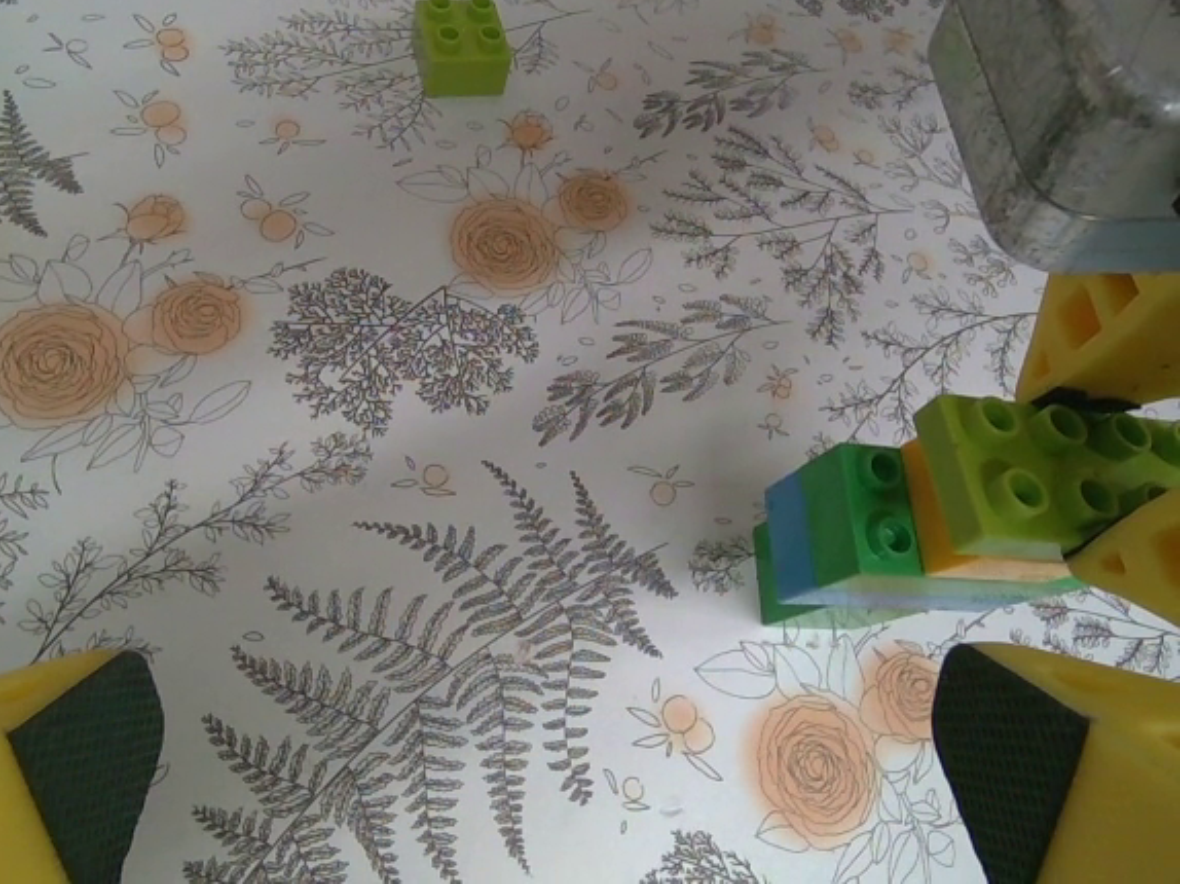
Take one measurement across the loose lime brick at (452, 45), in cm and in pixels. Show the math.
Physical size ≈ 3.6 cm
Endpoints: (414, 47), (508, 43)
Size in pixels = √((508 − 414)² + (47 − 43)²) = 94 px
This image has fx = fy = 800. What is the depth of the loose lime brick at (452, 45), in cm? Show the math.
Distance = focal length × physical size / size in pixels = 800 × 3.6 / 94 = 30.6 cm
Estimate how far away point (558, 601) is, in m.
0.237
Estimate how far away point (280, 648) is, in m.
0.216
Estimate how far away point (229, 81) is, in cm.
29.2
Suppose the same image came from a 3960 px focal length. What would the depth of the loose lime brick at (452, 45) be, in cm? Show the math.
Distance = focal length × physical size / size in pixels = 3960 × 3.6 / 94 = 151.7 cm
